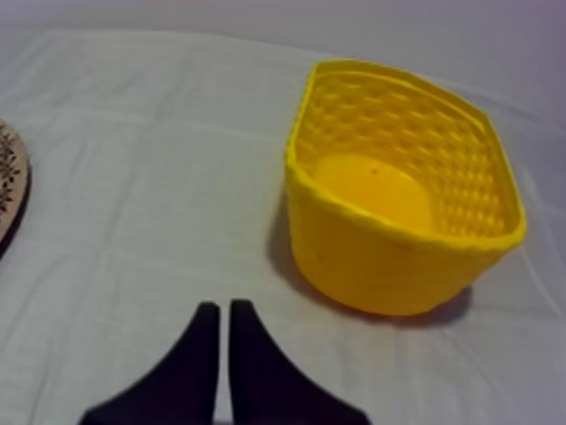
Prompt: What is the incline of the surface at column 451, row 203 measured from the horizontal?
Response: Roughly 73°

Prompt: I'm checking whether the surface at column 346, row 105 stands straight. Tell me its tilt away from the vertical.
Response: Roughly 7°

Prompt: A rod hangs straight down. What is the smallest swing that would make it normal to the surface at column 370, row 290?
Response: Roughly 84°

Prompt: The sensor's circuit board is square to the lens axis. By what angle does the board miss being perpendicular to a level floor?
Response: Roughly 44°

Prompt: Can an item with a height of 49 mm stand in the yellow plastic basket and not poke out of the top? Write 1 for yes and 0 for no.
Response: 1

